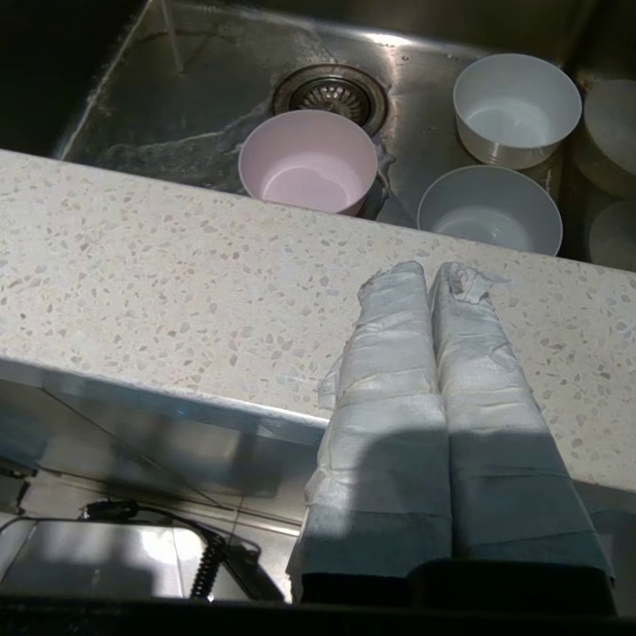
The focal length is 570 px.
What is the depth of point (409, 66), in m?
0.636
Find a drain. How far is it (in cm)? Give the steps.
Pixel: (338, 89)
Opposite edges: (281, 83), (386, 106)
Size in the image = sqrt((386 - 281)**2 + (106 - 83)**2) = 107 px
True size ~ 11.8 cm
Depth = focal length * true size / size in the image = 570 * 11.8 / 107 = 62.9 cm
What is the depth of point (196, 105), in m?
0.612
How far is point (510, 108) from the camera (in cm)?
59.8
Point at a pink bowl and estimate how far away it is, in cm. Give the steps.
Pixel: (307, 155)
Opposite edges: (243, 146), (375, 171)
Size in the image = sqrt((375 - 243)**2 + (171 - 146)**2) = 134 px
True size ~ 13.1 cm
Depth = focal length * true size / size in the image = 570 * 13.1 / 134 = 55.7 cm
